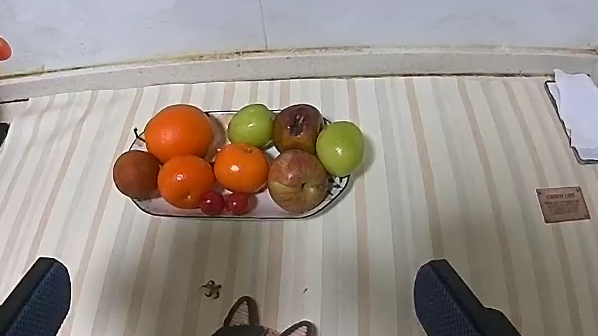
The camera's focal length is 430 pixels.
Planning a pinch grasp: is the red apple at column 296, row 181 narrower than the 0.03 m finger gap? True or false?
false
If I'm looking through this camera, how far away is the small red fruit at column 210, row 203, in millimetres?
about 457 mm
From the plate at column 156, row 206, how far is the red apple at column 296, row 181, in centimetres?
about 16.9 cm
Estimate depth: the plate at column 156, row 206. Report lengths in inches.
about 19.4 in
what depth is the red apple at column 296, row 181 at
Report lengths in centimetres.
about 43.3 cm
